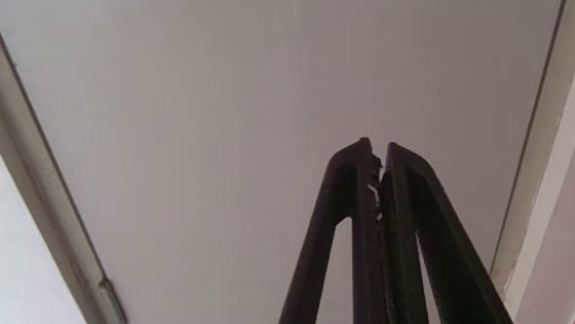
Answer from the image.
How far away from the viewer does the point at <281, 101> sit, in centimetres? 67.7 cm.
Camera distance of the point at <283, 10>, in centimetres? That's 60.5 cm.
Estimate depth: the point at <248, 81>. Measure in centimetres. Approximately 65.9 cm.
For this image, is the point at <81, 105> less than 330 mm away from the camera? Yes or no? no
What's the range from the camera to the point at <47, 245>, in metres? Estimated at 0.802 m.
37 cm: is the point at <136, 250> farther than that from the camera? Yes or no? yes
